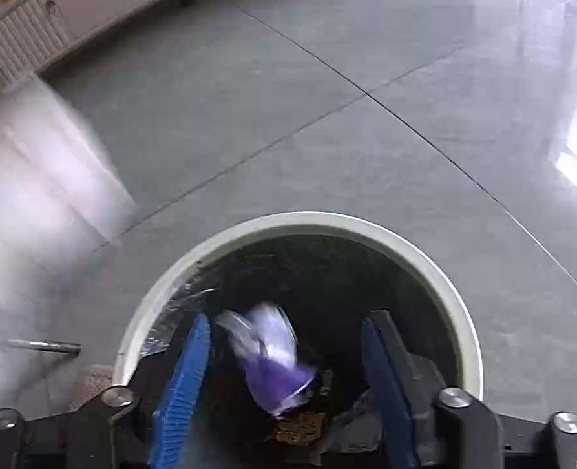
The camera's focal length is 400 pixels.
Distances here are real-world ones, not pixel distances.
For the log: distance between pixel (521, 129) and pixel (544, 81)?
roughly 19.0 centimetres
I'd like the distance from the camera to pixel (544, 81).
roughly 67.2 centimetres
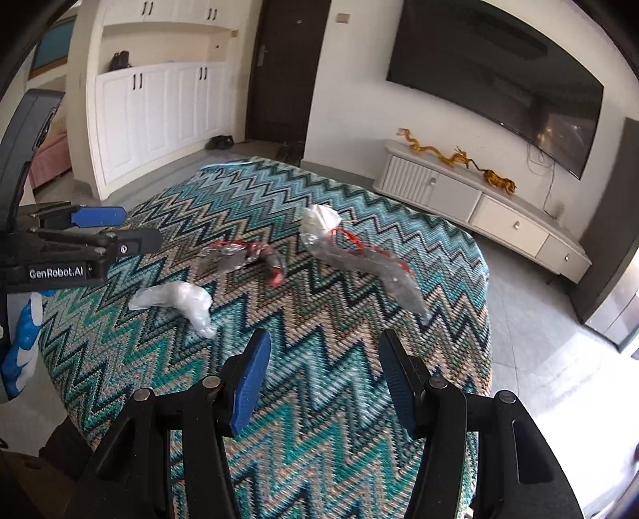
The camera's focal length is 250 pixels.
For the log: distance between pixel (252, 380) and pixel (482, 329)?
roughly 29.3 centimetres
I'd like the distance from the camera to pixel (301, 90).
roughly 189.2 centimetres
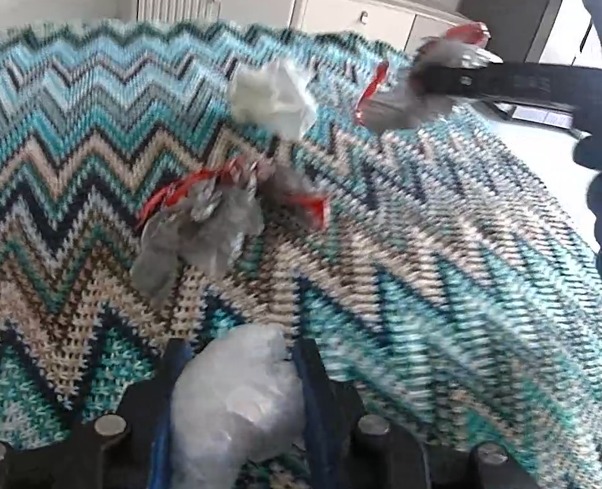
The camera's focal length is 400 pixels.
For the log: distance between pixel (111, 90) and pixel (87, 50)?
roughly 9.5 centimetres
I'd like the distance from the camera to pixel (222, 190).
roughly 18.0 centimetres
